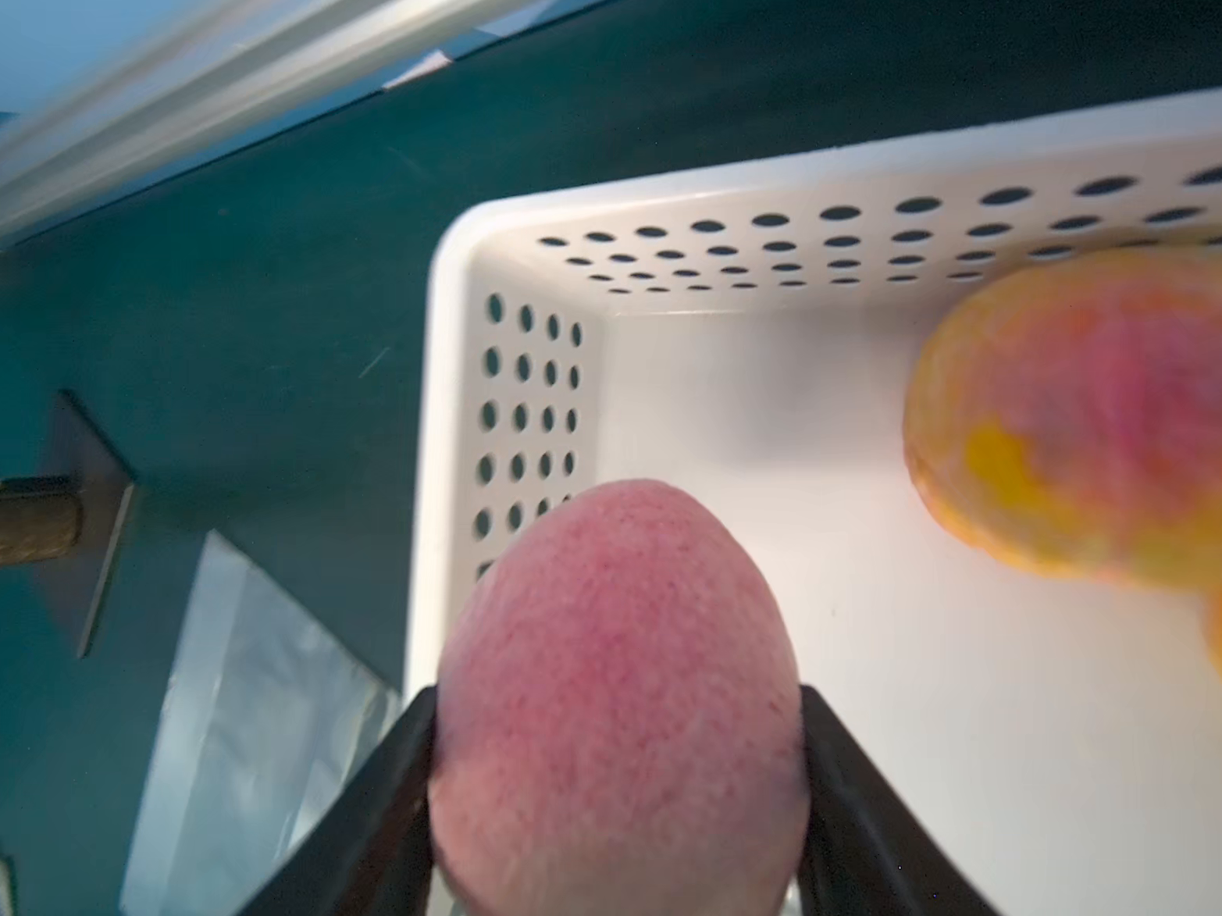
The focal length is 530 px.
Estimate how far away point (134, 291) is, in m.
0.39
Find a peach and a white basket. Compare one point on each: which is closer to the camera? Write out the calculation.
Peach: pixel (619, 789), depth ≈ 6.6 cm
White basket: pixel (754, 288), depth ≈ 16.5 cm
Depths: 6.6 < 16.5
Closer to the camera: peach
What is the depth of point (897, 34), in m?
0.17
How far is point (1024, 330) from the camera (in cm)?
10.6
